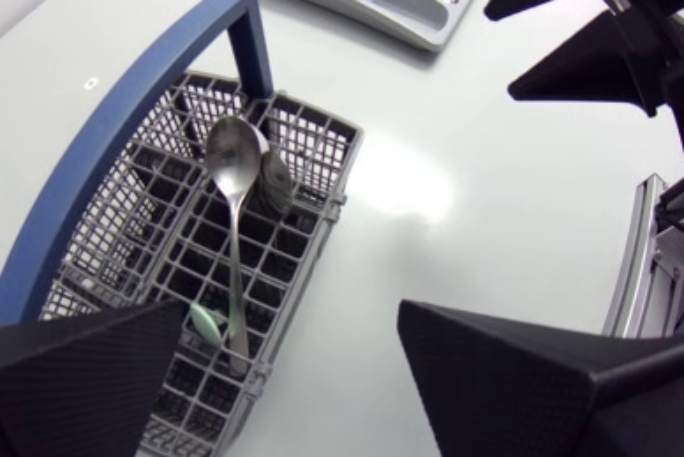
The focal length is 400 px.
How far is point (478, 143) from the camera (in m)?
0.38
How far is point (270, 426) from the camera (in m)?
0.28
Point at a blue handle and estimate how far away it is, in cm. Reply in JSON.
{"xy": [226, 9], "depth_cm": 15.4}
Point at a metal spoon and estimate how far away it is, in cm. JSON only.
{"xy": [230, 143], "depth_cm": 19.8}
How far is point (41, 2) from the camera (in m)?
0.51
